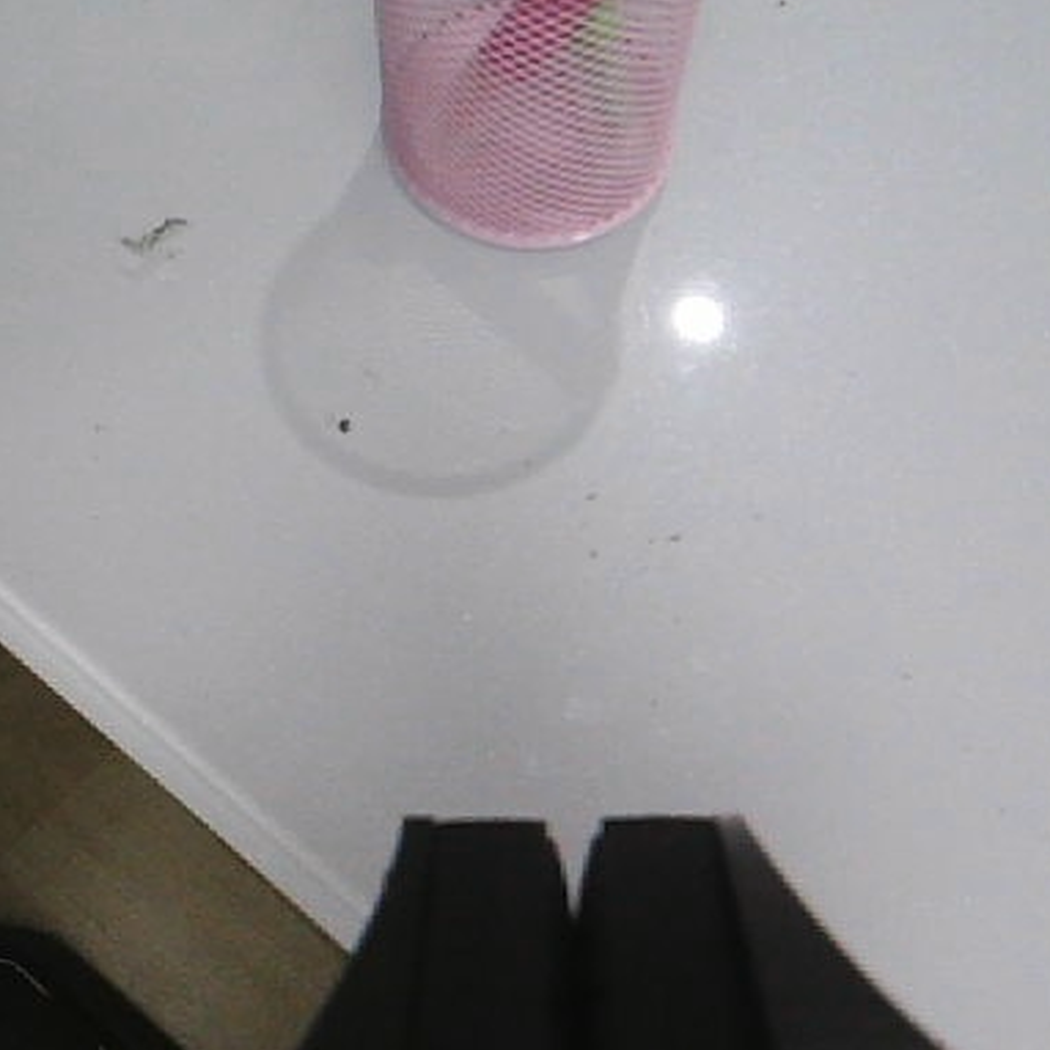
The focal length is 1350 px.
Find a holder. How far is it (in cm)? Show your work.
Pixel: (540, 81)
Edge pixels: (383, 89), (680, 89)
Span in the image = 680 - 383 = 297 px
True span ≈ 7.3 cm
Distance from the camera = focal length × true span / span in the image = 1350 × 7.3 / 297 = 33.2 cm
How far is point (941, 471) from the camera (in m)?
0.352
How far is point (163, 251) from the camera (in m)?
0.359
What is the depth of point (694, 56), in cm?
39.6
